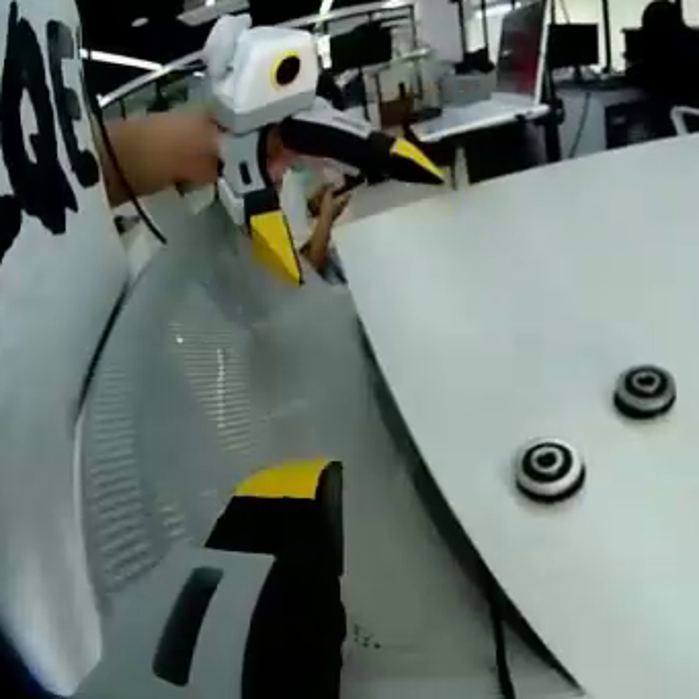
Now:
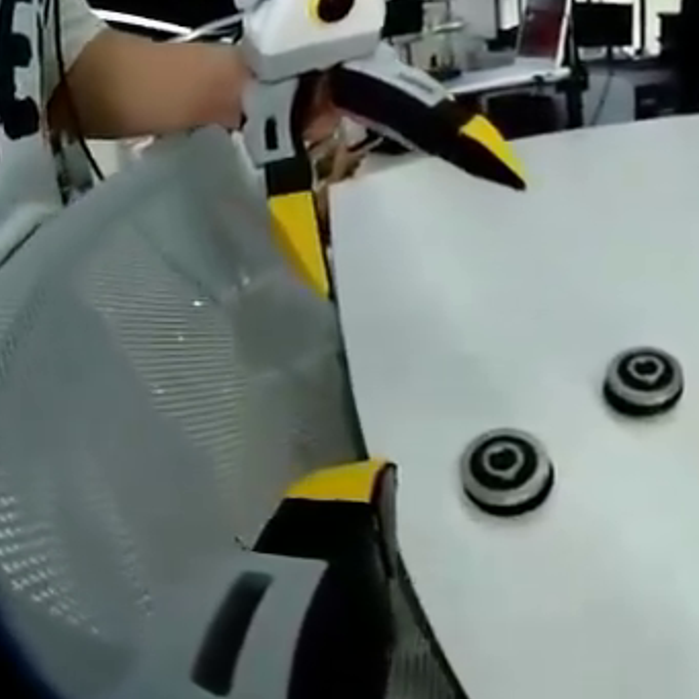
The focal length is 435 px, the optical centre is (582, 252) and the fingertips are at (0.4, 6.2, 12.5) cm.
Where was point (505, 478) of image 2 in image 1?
[549, 474]
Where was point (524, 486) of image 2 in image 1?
[564, 479]
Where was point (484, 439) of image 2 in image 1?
[531, 445]
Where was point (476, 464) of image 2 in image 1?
[527, 463]
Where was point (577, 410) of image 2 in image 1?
[593, 418]
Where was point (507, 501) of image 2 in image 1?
[551, 491]
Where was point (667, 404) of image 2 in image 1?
[664, 408]
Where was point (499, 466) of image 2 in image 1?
[544, 464]
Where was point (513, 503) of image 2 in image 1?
[556, 493]
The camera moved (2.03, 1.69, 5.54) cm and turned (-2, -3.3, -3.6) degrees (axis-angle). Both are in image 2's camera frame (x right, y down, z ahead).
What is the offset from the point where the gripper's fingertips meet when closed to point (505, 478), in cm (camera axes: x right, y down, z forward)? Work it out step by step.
Match in image 1: (549, 474)
Lens distortion: noticeable, but triangulation still works here
With the camera's turn undone = (549, 474) rotated by (2, 3.3, 3.6) degrees = (561, 453)
Shift in x = 561 - 505 = 56 px
Pixels from centre = 561 - 582 = -21 px
Depth = (focal length * move right - pixels from centre * move ahead) / shift = (435 * 2.03 - (-21) * 5.54) / 56 = (883.05 - (-116.34)) / 56 = 999.39 / 56 = 17.8 cm
Right of the camera ~ -3.5 cm
Down from the camera ~ 10.4 cm
Offset = (right, down, depth) - fingertips = (-3.5, 10.4, 17.8) - (0.4, 6.2, 12.5) = (-3.9, 4.2, 5.3) cm
Between the fingers? no
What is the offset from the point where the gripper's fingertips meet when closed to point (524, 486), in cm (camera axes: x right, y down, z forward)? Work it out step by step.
Match in image 1: (564, 479)
Lens distortion: noticeable, but triangulation still works here
With the camera's turn undone = (564, 479) rotated by (2, 3.3, 3.6) degrees = (576, 459)
Shift in x = 576 - 524 = 52 px
Pixels from centre = 576 - 582 = -6 px
Depth = (focal length * move right - pixels from centre * move ahead) / shift = (435 * 2.03 - (-6) * 5.54) / 52 = (883.05 - (-33.24)) / 52 = 916.29 / 52 = 17.6 cm
Right of the camera ~ -2.6 cm
Down from the camera ~ 10.6 cm
Offset = (right, down, depth) - fingertips = (-2.6, 10.6, 17.6) - (0.4, 6.2, 12.5) = (-3.0, 4.4, 5.1) cm
Between the fingers? no
